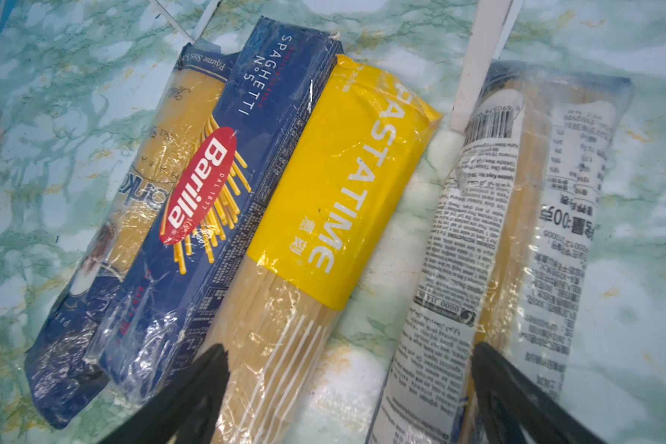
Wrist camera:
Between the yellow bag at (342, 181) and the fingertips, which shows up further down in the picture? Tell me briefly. In the picture, the fingertips appear further down.
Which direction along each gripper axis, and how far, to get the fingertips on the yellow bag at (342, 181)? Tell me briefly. 0.000 meters to the left, 0.031 meters up and 0.090 meters forward in the hand's frame.
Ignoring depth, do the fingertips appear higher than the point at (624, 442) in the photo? Yes.
